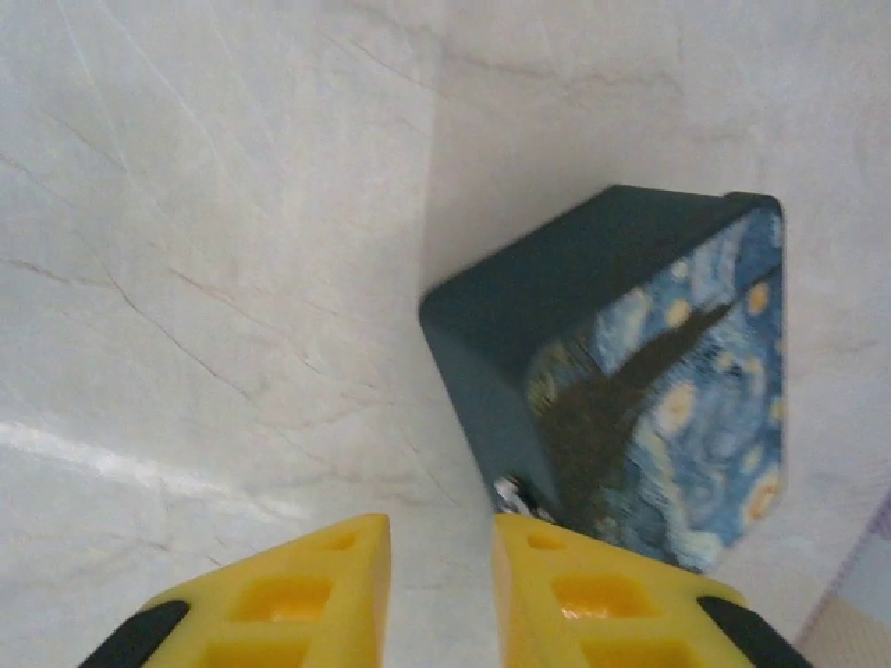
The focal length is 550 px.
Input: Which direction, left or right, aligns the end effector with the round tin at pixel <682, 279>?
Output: Not in frame.
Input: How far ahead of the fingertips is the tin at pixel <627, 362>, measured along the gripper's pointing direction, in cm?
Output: Roughly 9.5cm.
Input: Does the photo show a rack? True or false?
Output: False.
